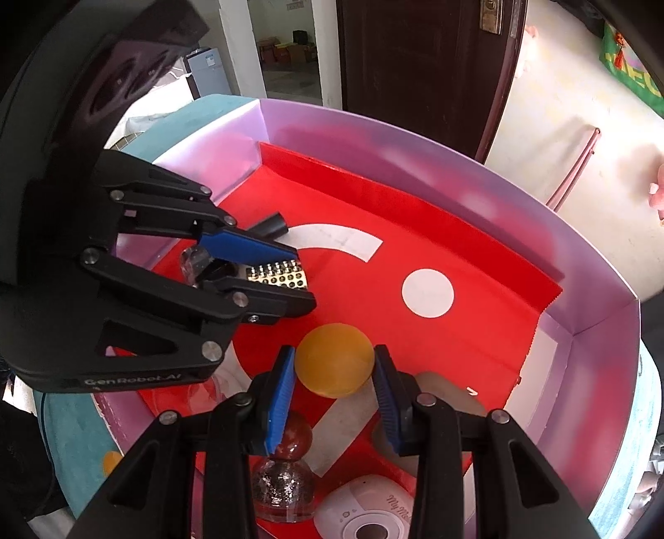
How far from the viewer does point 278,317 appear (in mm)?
115

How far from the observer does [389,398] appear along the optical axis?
8.2 cm

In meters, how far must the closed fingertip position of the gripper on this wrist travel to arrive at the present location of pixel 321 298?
0.038

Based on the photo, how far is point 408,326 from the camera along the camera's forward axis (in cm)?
13.8

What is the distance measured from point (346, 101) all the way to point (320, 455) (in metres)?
1.394

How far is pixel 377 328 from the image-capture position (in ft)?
0.459

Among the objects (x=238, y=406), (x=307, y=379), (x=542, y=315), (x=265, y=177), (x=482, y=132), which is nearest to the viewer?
(x=238, y=406)

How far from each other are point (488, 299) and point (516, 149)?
103.6 cm

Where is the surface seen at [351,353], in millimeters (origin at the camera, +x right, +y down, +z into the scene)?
(8, 29, 110)

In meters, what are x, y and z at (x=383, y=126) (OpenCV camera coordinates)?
(0.030, -0.094, 0.126)

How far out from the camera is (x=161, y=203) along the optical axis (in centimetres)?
9.5

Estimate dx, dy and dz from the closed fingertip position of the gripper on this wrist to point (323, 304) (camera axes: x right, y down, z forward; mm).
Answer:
(-6, -27, 20)

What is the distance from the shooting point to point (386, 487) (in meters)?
0.083

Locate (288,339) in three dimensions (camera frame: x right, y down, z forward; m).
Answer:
(-0.025, 0.029, 0.140)

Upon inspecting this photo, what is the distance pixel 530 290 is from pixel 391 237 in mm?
99

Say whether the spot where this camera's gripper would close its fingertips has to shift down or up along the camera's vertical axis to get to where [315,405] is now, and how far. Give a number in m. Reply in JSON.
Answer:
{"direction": "down", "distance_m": 0.025}

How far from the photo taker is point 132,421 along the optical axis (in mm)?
98

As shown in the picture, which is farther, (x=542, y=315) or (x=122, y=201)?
(x=542, y=315)

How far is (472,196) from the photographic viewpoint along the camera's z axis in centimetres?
12.0

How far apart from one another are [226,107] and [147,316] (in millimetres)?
426

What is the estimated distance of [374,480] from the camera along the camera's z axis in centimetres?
8.8

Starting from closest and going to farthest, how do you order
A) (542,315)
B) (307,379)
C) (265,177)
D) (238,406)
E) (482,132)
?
(238,406), (307,379), (542,315), (265,177), (482,132)

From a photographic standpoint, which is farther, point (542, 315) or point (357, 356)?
point (542, 315)

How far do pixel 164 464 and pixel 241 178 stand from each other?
221 millimetres

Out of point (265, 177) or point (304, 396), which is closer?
point (304, 396)

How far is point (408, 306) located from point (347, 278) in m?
0.040

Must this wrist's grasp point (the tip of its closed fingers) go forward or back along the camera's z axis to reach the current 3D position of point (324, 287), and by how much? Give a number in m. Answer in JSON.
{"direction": "forward", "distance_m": 0.025}
